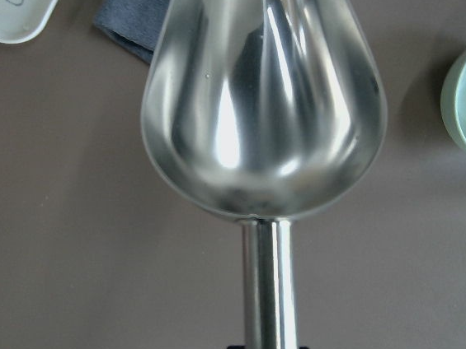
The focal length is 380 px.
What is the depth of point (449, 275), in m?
0.412
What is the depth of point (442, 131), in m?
0.388
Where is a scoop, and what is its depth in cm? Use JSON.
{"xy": [264, 111], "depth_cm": 14.2}
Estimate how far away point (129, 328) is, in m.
0.390
